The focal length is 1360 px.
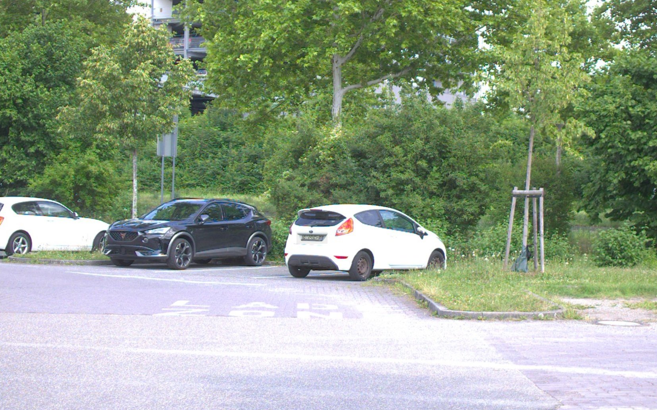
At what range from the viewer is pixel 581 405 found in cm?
966

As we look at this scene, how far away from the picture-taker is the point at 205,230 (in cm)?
2896

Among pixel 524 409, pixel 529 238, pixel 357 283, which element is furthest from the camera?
pixel 529 238

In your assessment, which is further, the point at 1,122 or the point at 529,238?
the point at 1,122

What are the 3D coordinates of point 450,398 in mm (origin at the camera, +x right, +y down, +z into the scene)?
(889, 1400, 9908)

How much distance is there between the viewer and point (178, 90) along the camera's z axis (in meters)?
32.1

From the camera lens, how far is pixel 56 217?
1251 inches

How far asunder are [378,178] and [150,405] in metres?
26.9

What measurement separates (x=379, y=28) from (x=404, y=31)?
2.37m

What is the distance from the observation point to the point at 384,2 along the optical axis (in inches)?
1746

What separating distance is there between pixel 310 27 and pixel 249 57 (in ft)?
9.76

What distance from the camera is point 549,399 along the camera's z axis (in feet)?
32.7

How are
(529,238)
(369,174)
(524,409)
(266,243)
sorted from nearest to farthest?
1. (524,409)
2. (529,238)
3. (266,243)
4. (369,174)

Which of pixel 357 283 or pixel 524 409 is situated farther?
pixel 357 283

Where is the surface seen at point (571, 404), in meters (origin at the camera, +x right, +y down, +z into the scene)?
(1.72, 1.41, 9.65)

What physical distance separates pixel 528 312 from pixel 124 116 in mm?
17188

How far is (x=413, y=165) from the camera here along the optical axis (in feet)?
117

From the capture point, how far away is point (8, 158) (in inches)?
1691

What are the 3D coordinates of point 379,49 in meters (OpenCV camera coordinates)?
(1.64, -5.00, 43.99)

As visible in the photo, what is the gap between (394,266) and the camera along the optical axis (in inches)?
1036

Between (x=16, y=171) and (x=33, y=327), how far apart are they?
2943 cm

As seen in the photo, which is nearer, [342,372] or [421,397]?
[421,397]

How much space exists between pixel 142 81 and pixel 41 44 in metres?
15.3
